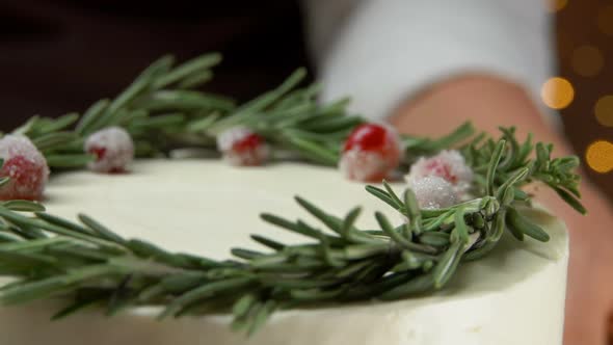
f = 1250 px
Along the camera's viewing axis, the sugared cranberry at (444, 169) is 0.327 meters out.
